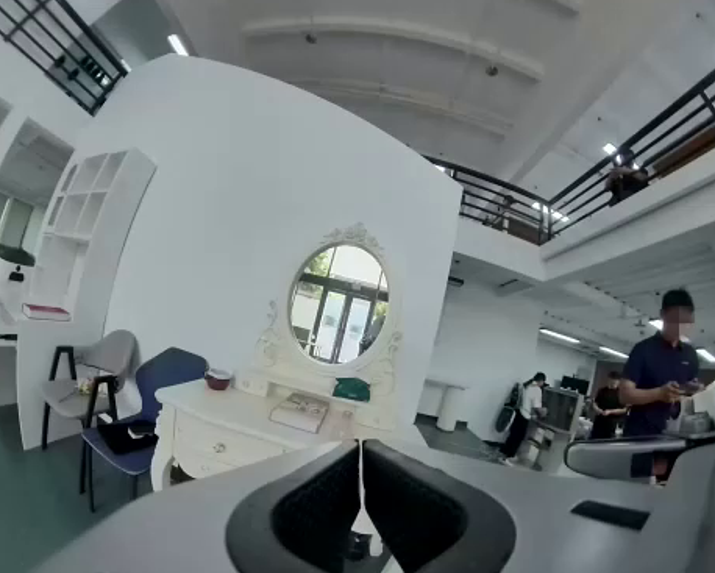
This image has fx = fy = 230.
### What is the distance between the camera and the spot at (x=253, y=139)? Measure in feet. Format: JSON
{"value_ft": 4.2}

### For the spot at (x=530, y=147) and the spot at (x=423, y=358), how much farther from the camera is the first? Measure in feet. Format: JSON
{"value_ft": 8.4}

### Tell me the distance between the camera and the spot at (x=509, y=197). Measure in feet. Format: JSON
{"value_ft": 9.9}

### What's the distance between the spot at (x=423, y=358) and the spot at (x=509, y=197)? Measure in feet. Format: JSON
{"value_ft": 10.5}

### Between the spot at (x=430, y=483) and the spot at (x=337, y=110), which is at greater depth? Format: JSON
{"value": "spot at (x=337, y=110)"}

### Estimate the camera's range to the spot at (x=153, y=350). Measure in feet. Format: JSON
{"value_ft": 3.4}

